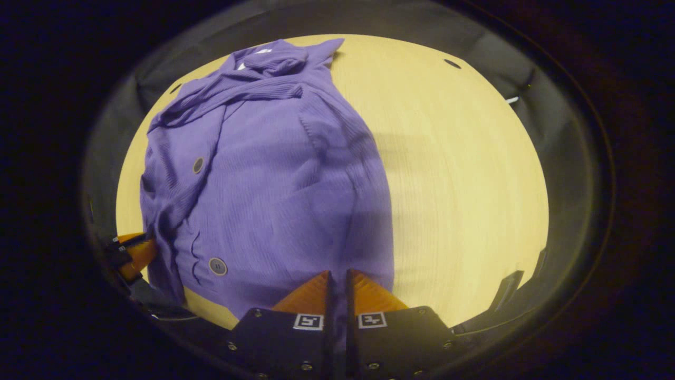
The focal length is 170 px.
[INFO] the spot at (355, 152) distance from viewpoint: 14.6 centimeters
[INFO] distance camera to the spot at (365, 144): 14.2 centimeters
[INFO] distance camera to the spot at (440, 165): 15.5 centimeters
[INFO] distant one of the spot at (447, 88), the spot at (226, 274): the spot at (447, 88)
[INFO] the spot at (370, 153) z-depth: 14.2 centimeters
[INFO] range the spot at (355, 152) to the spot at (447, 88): 24.9 centimeters
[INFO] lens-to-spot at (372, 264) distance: 12.7 centimeters
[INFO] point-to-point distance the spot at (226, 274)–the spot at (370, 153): 18.8 centimeters
